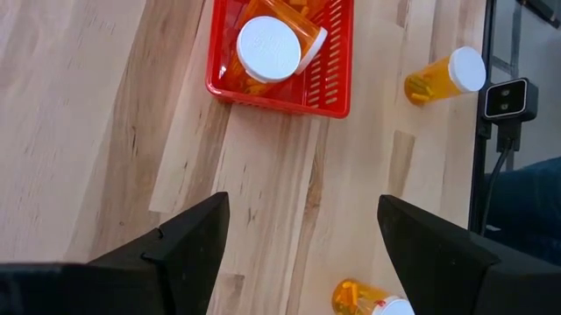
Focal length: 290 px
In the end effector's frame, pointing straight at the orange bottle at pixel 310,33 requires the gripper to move up.
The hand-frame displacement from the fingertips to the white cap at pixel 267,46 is 2.1 cm to the left, 6.2 cm up and 11.2 cm forward.
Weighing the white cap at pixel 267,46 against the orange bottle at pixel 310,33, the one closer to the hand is the white cap.
